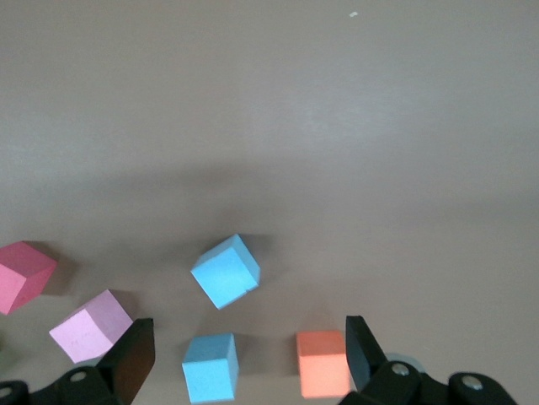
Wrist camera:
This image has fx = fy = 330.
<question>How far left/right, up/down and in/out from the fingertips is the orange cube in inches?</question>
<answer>right: 3.2 in, then down: 7.3 in, then forward: 9.2 in</answer>
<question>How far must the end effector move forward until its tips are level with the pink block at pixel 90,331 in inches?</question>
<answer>9.3 in</answer>
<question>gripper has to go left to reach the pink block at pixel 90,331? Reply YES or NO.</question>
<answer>YES</answer>
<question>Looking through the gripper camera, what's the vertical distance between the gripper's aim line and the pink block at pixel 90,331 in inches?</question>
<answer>down: 5.1 in</answer>
